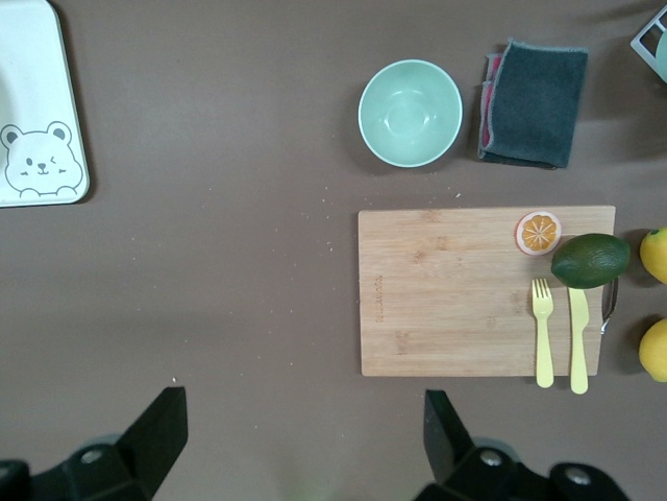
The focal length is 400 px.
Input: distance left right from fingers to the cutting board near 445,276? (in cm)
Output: right: 16.2
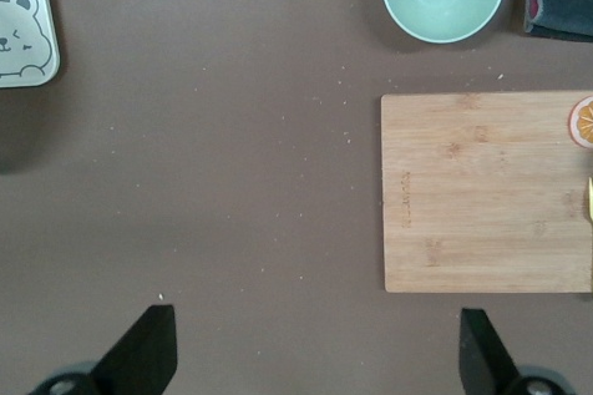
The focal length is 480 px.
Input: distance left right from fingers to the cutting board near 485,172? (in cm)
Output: right: 16.2
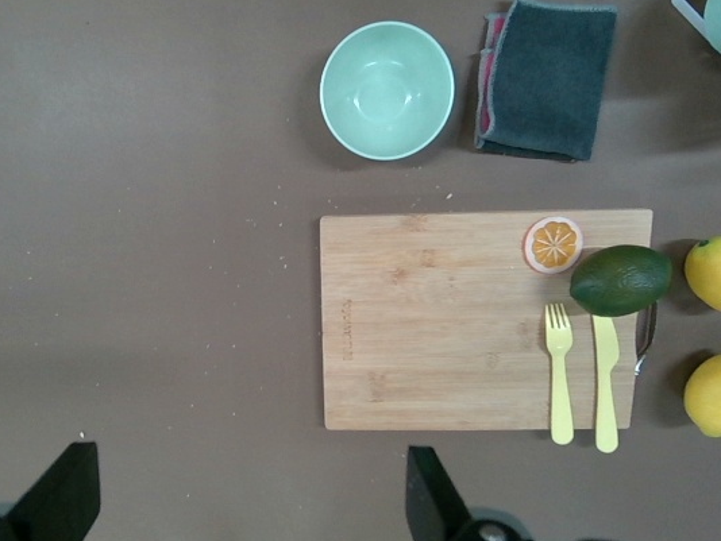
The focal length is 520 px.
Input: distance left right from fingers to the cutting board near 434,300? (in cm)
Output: right: 16.2
